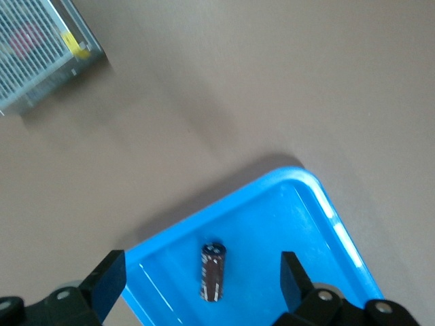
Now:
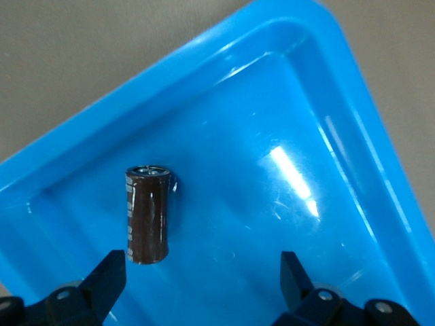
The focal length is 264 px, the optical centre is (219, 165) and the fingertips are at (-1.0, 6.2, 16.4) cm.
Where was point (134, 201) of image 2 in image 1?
[206, 267]
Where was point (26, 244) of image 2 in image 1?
[142, 288]
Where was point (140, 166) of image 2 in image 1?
[207, 244]
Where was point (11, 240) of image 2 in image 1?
[135, 286]
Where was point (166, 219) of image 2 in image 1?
[223, 275]
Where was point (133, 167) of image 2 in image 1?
[203, 244]
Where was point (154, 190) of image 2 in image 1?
[217, 261]
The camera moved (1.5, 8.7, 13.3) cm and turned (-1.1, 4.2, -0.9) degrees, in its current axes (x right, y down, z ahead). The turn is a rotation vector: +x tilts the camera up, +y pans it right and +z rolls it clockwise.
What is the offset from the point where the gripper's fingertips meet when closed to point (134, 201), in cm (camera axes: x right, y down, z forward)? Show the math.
Same point in image 1: (206, 267)
Lens distortion: small
Without the rotation = (206, 267) rotated by (1.1, -4.2, 0.9) degrees = (185, 261)
Parallax in y = 261 - 201 = 60 px
Pixels from centre = 261 - 165 = 96 px
Depth = (focal length × move down - pixels from centre × move ahead) / parallax = (264 × 8.7 - 96 × 13.3) / 60 = (2296.8 - 1276.8) / 60 = 1020 / 60 = 17.0 cm
Right of the camera = (x - centre x) × depth / focal length = (134 - 219) × 17.0 / 264 = -5.5 cm
Down from the camera = (y - centre y) × depth / focal length = (201 - 165) × 17.0 / 264 = 2.3 cm
Offset = (right, down, depth) - fingertips = (-5.5, 2.3, 17.0) - (-1.0, 6.2, 16.4) = (-4.5, -3.9, 0.6) cm
Between the fingers? no
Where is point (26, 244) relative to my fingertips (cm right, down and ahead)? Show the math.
Same point in image 1: (142, 288)
Lens distortion: small
Without the rotation = (142, 288) rotated by (1.1, -4.2, 0.9) degrees = (119, 283)
Parallax in x = 119 - 26 = 93 px
Pixels from centre = 119 - 219 = -100 px
Depth = (focal length × move right - pixels from centre × move ahead) / parallax = (264 × 1.5 - (-100) × 13.3) / 93 = (396 - (-1330)) / 93 = 1726 / 93 = 18.6 cm
Right of the camera ≈ -13.8 cm
Down from the camera ≈ 5.6 cm
Offset = (right, down, depth) - fingertips = (-13.8, 5.6, 18.6) - (-1.0, 6.2, 16.4) = (-12.8, -0.6, 2.2) cm
Between the fingers? no
